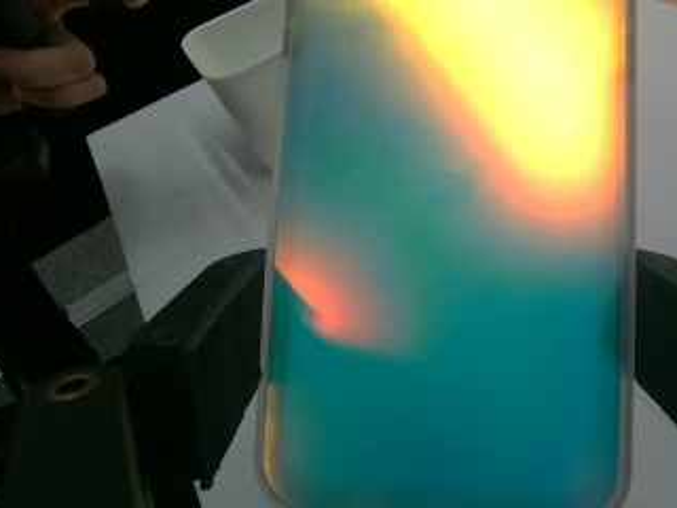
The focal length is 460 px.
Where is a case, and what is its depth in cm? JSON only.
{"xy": [451, 263], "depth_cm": 8.1}
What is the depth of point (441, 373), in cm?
8.0
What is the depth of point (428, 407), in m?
0.08
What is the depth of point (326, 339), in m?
0.08
